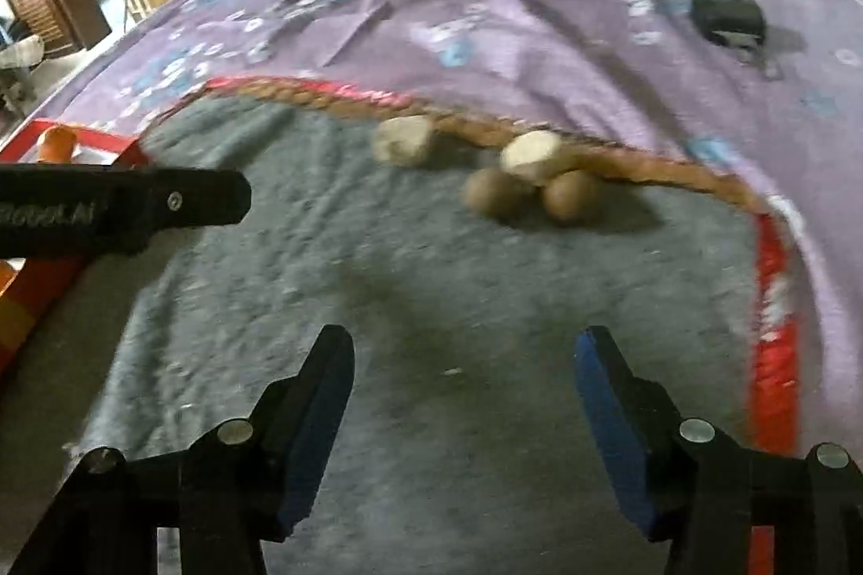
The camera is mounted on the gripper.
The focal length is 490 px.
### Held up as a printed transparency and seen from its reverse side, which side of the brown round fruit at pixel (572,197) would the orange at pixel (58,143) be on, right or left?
right

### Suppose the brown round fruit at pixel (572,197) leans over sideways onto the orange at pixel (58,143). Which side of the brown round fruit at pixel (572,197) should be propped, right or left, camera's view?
left

